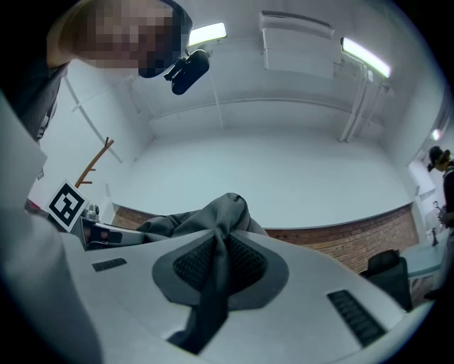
Q: What depth does the camera see the spot at pixel (230, 90) at?
A: Approximately 1.50 metres.
Q: What is the true 3D distance from the spot at pixel (239, 137) to the spot at pixel (208, 178)?
A: My estimate is 0.88 metres.
Q: whether the spot at pixel (237, 97) is farther from the viewer than the spot at pixel (211, 177)
A: yes
Q: Which is farther from the spot the photo was taken from, the spot at pixel (208, 178) or the spot at pixel (223, 127)?
A: I'd go with the spot at pixel (223, 127).
Q: Report the depth value at the spot at pixel (203, 148).
A: Estimated at 1.61 metres.
